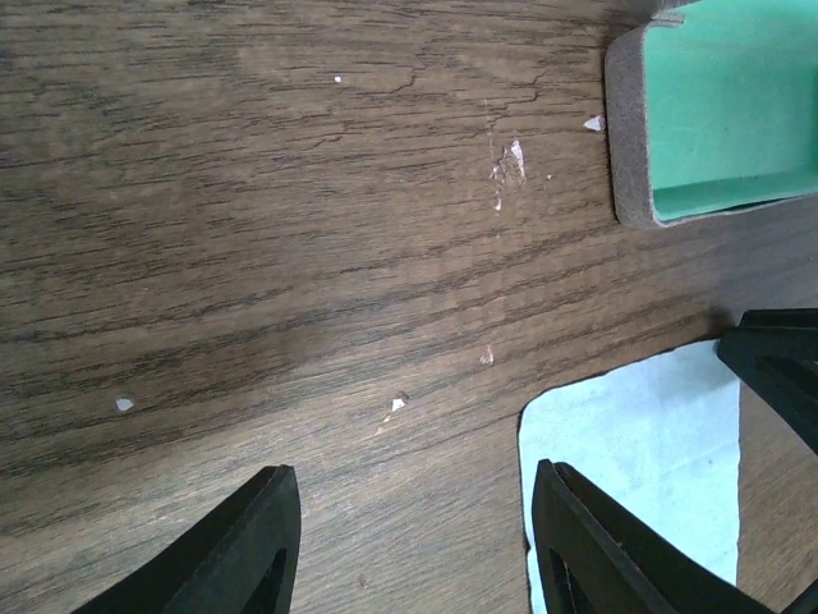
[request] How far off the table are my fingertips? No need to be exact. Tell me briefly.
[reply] The drop is 46 millimeters.
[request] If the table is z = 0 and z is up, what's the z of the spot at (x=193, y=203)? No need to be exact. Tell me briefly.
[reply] It's 0 millimeters up.
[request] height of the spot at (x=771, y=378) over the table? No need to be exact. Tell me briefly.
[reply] Its height is 26 millimeters.
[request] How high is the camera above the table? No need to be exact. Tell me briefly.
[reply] The camera is at 124 millimeters.
